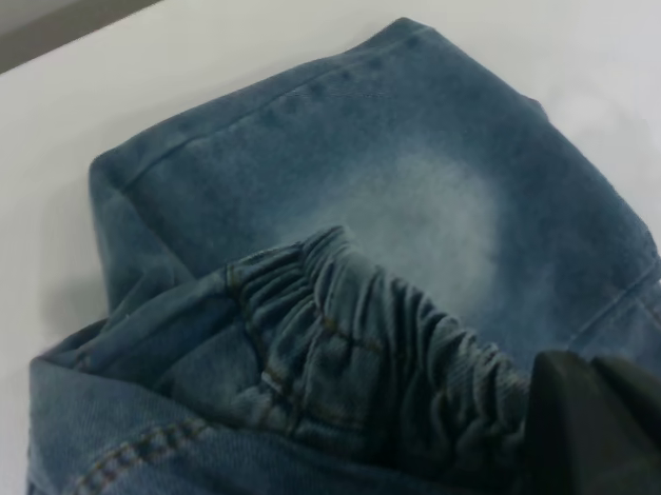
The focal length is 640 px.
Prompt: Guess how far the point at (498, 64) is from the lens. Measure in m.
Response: About 0.396 metres.

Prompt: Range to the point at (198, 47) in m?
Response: About 0.353 metres.

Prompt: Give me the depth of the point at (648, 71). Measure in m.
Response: About 0.421 metres.

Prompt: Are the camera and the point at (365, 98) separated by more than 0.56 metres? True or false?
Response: False.

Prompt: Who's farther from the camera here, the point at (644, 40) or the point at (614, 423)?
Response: The point at (644, 40).

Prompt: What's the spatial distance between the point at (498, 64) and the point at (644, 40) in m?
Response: About 0.111 metres.

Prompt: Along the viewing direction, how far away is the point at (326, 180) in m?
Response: About 0.332 metres.

